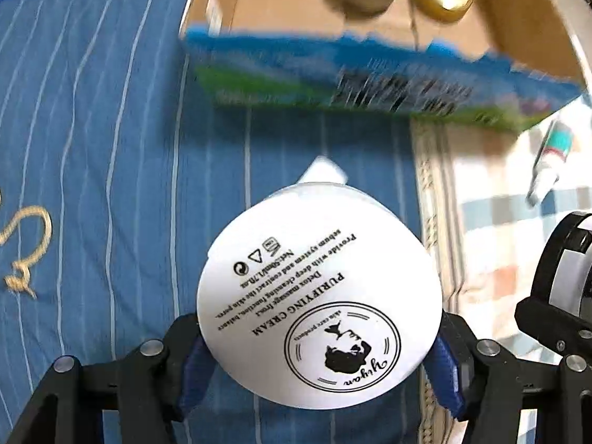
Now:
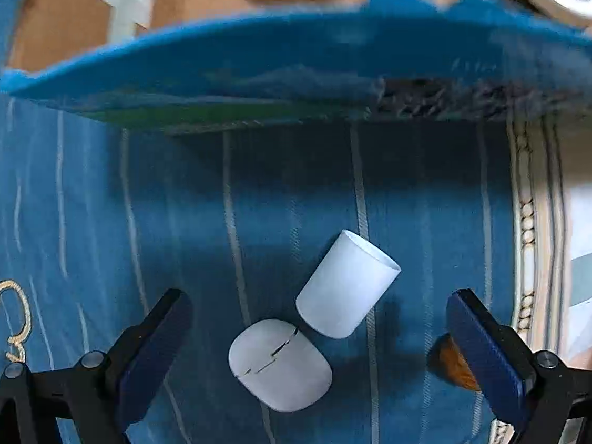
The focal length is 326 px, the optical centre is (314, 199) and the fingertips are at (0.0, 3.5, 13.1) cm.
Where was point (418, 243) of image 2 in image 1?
[356, 180]
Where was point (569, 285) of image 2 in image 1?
[462, 215]
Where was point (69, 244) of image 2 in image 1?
[115, 175]
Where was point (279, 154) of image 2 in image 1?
[279, 123]
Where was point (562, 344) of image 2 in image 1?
[464, 257]
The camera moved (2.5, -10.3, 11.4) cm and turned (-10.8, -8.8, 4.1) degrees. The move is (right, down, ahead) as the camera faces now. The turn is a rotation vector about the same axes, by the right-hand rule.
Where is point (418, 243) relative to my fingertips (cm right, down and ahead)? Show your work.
Same point in image 1: (356, 180)
Lens distortion: small
Without the rotation = (356, 180) rotated by (10.8, 8.8, -4.1) degrees = (407, 110)
Parallax in y = 110 - 243 = -133 px
Pixels from centre = 110 - 199 = -89 px
Depth = (focal length × move down - pixels from centre × move ahead) / parallax = (326 × (-10.3) - (-89) × 11.4) / (-133) = (-3357.8 - (-1014.6)) / (-133) = -2343.2 / (-133) = 17.6 cm
Right of the camera ≈ 5.9 cm
Down from the camera ≈ 2.5 cm
Offset = (right, down, depth) - fingertips = (5.9, 2.5, 17.6) - (0.0, 3.5, 13.1) = (5.9, -1.0, 4.5) cm
If I closed now, would that point be between the fingertips? no
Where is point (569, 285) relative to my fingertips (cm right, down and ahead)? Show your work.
Same point in image 1: (462, 215)
Lens distortion: too large to triangulate
Estimated depth ≈ 15.5 cm
Right of the camera ≈ 16.3 cm
Down from the camera ≈ 5.5 cm
Offset = (right, down, depth) - fingertips = (16.3, 5.5, 15.5) - (0.0, 3.5, 13.1) = (16.3, 2.0, 2.4) cm
If I closed now, would that point be between the fingertips? no
